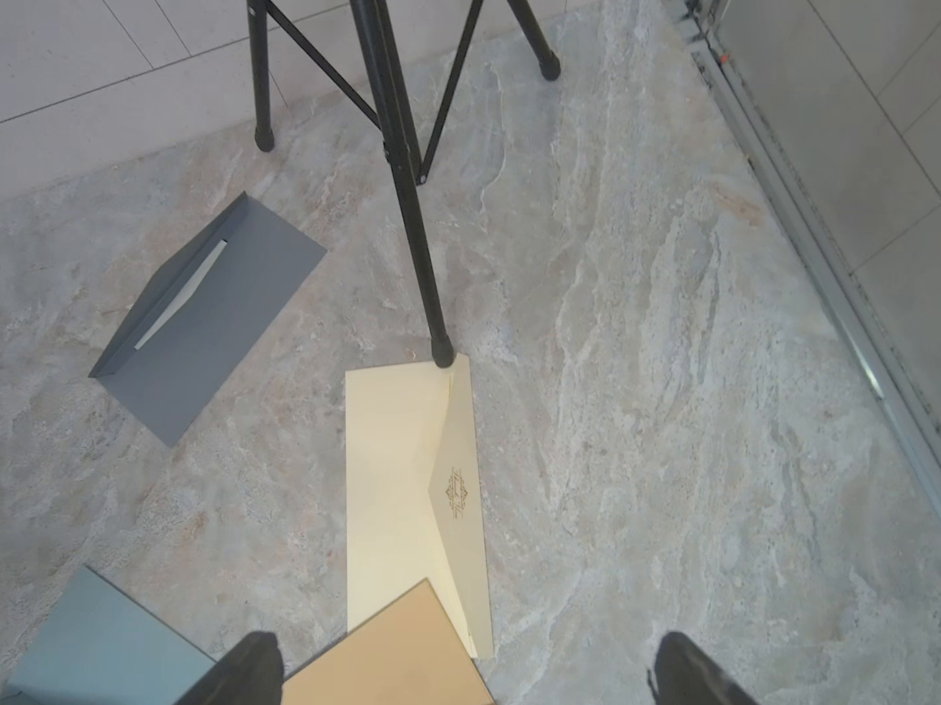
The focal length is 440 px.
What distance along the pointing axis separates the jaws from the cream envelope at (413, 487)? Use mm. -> Approx. 235mm.
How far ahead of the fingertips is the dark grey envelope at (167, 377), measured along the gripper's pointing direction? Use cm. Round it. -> Approx. 32cm.
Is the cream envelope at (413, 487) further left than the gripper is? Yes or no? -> Yes.
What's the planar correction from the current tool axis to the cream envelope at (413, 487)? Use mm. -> Left: 43mm, down: 138mm.
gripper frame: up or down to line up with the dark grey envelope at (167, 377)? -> Down.
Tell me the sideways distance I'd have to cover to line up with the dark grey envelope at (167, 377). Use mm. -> Left: 282mm.
